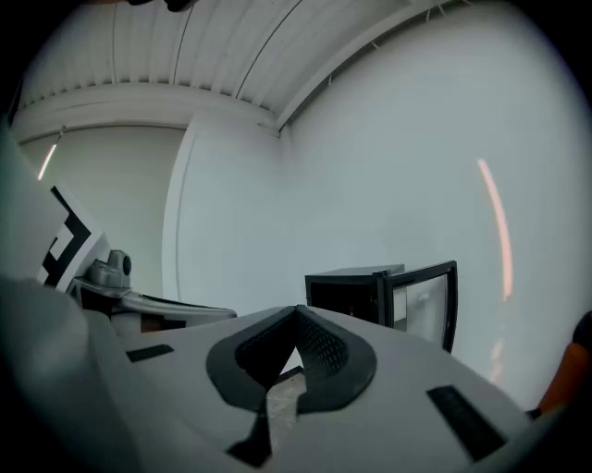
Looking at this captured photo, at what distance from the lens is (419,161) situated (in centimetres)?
52.2

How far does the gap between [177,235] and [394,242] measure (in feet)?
4.287

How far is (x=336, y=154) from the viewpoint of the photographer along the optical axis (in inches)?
36.90

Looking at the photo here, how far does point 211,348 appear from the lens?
4.6cm

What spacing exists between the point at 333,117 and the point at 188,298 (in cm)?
174.2

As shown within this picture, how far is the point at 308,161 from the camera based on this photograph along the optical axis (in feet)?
3.782

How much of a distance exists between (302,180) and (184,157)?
1.016 metres

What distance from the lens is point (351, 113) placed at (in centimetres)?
81.4

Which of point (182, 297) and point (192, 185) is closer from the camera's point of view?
point (182, 297)

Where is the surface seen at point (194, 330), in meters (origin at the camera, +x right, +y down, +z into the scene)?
(-0.055, 0.049, 0.056)

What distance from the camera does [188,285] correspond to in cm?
73.5

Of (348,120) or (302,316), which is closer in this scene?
(302,316)

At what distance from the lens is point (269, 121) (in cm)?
133.6

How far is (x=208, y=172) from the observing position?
94.1 cm

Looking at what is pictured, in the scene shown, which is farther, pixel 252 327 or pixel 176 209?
pixel 176 209

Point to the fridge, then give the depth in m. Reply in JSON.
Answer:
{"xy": [370, 290], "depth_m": 0.436}

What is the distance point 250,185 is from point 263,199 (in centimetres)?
16.6

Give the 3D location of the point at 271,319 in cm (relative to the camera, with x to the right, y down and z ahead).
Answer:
(-1.7, 5.4, 8.5)
